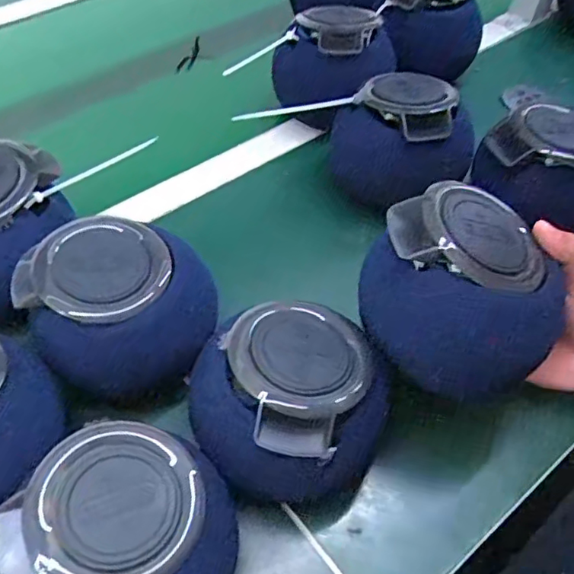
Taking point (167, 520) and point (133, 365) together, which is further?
point (133, 365)

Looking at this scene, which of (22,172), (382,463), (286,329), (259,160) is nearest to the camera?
(286,329)

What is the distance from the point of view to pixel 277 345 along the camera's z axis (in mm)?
363

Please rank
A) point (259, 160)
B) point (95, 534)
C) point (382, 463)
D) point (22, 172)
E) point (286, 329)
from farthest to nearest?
point (259, 160), point (22, 172), point (382, 463), point (286, 329), point (95, 534)

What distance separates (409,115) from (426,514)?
33.1 centimetres

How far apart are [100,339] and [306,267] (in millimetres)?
242

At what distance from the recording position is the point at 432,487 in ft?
1.372

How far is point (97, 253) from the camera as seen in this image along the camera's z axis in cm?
40.8

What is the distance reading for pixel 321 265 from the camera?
605mm

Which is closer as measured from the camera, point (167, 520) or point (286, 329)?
point (167, 520)

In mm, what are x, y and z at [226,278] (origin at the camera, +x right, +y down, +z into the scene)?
(-62, -9, 598)

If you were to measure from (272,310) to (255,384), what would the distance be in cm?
6.7

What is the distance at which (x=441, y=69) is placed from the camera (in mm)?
824

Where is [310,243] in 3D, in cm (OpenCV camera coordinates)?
(2.4, -4.5, 60.3)

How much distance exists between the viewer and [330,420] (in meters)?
0.341

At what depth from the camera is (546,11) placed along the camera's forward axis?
0.834 m

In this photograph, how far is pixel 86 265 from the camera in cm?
39.8

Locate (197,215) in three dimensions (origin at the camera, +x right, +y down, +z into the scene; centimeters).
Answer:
(-9.1, -7.3, 58.7)

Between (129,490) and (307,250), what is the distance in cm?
34.4

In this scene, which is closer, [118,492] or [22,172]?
[118,492]

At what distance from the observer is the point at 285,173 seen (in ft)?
1.974

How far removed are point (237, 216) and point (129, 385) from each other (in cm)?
22.1

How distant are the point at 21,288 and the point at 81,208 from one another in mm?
496
